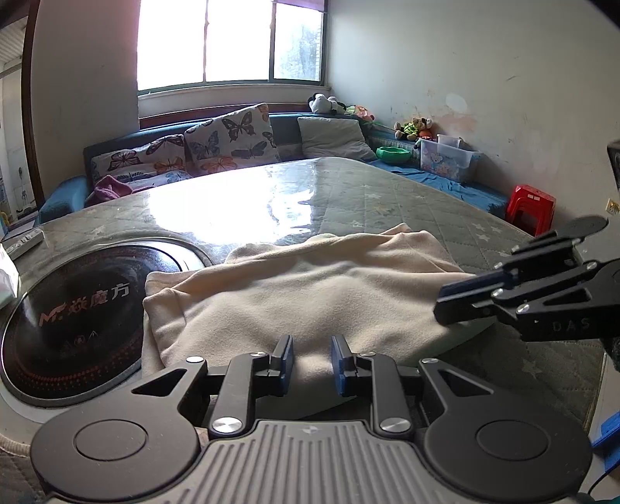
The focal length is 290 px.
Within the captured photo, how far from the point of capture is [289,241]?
1.048 feet

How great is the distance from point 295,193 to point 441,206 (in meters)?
0.251

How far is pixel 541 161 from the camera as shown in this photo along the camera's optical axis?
1410 mm

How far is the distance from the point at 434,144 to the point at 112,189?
2108mm

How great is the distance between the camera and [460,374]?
0.083 metres

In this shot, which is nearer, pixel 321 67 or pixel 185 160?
pixel 185 160

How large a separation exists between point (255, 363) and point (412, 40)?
2818 millimetres

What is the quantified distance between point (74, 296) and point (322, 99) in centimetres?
247.6

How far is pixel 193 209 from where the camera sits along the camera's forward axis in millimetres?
409

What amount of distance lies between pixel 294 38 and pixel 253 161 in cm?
192.0

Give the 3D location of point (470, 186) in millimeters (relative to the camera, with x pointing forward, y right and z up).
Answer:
(1743, 1100, 611)

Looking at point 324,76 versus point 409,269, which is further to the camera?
point 324,76

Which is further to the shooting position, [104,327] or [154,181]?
[154,181]

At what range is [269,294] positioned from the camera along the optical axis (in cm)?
20.7

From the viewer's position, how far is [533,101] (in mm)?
1277

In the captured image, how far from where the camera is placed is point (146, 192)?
0.487m

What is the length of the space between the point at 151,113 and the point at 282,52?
5.057 ft

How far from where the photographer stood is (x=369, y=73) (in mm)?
2319

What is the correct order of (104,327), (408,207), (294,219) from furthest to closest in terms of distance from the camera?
1. (408,207)
2. (294,219)
3. (104,327)

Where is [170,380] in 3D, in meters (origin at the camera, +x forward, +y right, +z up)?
(0.083, -0.047, -0.035)

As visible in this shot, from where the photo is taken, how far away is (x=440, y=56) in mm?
1686

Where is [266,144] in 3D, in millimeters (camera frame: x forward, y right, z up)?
(1855, -326, 900)

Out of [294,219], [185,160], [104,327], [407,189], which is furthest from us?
[185,160]
